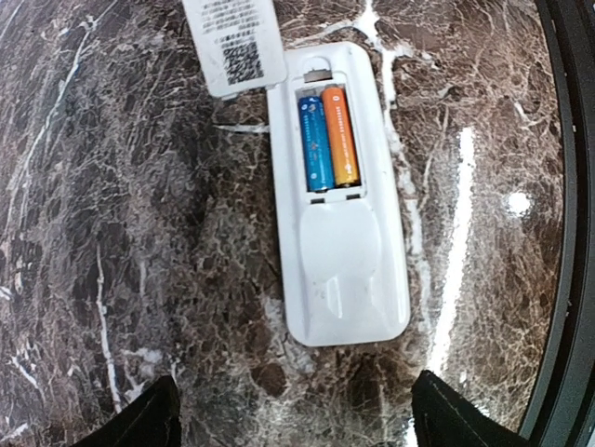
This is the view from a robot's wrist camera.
Input: Moving the white printed label horizontally to reach the orange battery: right or left?
Output: right
Input: relative to the camera, is the white printed label farther or closer than the orange battery?
Output: closer
Input: Which vertical direction in the image leads the gripper toward the white printed label?
Output: up
Input: Determine whether the white printed label is down or up from the orange battery in the image.
Output: up
